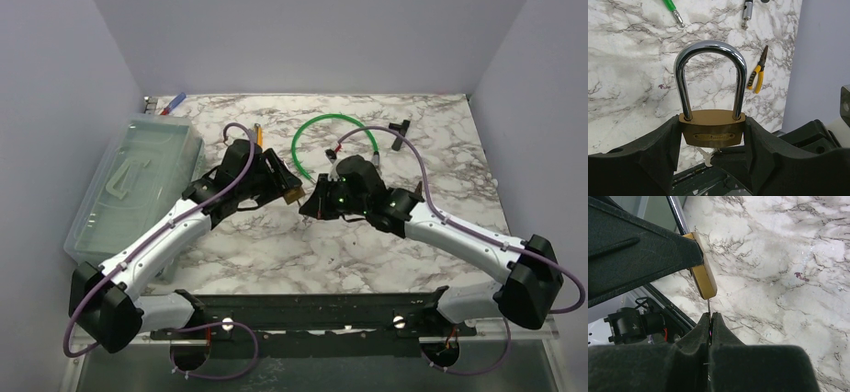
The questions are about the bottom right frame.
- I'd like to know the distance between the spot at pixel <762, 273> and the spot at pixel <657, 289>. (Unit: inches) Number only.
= 13.7
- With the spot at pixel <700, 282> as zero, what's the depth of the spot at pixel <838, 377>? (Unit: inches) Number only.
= 5.2
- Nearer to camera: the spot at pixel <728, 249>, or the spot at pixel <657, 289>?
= spot at pixel <728, 249>
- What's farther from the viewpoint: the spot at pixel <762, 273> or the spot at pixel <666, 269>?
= spot at pixel <762, 273>
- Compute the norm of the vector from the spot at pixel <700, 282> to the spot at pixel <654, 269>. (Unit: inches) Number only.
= 1.2
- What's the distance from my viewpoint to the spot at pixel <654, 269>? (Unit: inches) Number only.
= 3.6
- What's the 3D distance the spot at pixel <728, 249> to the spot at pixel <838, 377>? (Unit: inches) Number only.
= 11.4
